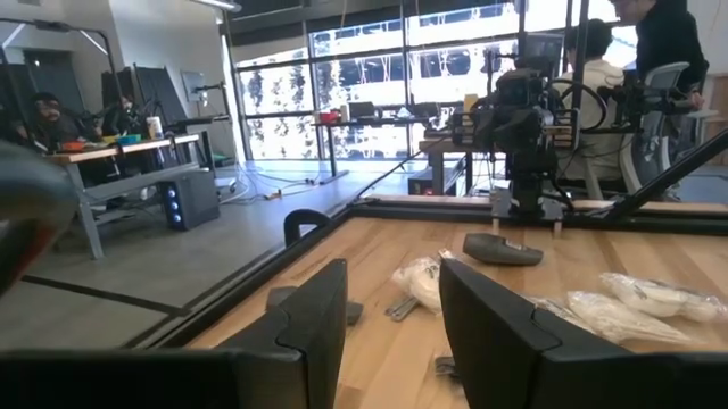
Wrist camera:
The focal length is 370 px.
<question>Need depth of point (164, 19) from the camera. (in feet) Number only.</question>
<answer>14.8</answer>
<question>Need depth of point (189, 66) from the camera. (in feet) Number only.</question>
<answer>15.6</answer>
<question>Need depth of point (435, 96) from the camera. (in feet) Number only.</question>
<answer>14.7</answer>
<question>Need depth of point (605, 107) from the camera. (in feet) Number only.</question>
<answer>5.9</answer>
